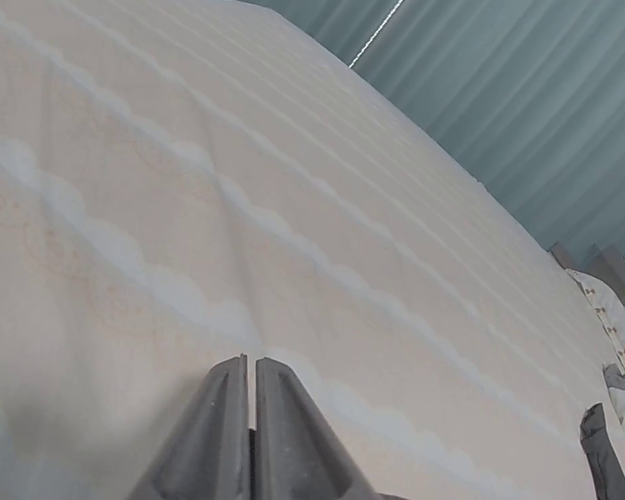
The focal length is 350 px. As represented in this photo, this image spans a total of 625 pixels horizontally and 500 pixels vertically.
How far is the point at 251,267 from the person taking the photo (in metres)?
0.156

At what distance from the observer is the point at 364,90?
83.3 centimetres

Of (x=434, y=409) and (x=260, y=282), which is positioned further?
(x=434, y=409)

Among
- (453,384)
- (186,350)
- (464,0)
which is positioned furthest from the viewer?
(464,0)

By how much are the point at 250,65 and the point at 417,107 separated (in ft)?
3.677

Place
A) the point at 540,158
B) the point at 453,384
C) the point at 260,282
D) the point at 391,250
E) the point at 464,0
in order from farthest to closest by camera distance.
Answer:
1. the point at 540,158
2. the point at 464,0
3. the point at 391,250
4. the point at 453,384
5. the point at 260,282

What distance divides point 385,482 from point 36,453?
122 mm

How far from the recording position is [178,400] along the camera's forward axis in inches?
3.89

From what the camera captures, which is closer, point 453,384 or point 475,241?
point 453,384

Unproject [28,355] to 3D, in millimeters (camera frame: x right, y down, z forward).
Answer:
(-75, 32, 75)

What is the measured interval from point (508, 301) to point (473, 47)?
3.824ft

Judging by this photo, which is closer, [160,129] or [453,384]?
[160,129]

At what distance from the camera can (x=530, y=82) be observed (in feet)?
3.902

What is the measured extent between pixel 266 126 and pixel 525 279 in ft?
1.723

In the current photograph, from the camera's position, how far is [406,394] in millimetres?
172

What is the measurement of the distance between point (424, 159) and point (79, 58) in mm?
634

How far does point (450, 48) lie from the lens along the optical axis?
1161 millimetres

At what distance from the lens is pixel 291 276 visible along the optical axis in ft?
0.558

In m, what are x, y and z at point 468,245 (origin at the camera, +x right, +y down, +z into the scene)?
(0.198, -0.001, 0.435)

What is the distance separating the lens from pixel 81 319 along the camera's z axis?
0.300 feet

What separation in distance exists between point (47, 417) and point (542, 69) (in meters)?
1.640

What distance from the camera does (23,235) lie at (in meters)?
0.091

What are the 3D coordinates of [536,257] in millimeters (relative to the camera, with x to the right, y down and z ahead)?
(611, 37, 892)
